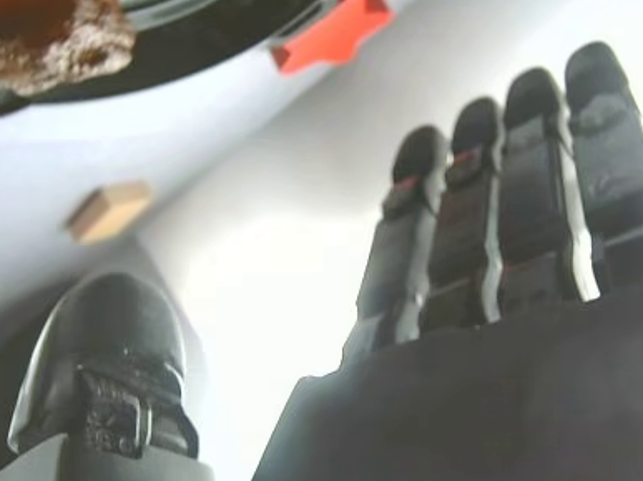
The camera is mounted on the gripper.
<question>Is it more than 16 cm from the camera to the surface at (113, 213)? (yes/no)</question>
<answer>yes</answer>
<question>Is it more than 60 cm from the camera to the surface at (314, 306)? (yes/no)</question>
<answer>no</answer>
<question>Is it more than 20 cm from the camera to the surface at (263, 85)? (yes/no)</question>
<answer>yes</answer>
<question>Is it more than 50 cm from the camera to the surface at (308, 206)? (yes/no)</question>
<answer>no</answer>
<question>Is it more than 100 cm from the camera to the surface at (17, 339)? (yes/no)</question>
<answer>no</answer>
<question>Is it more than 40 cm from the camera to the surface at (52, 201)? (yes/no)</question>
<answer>no</answer>
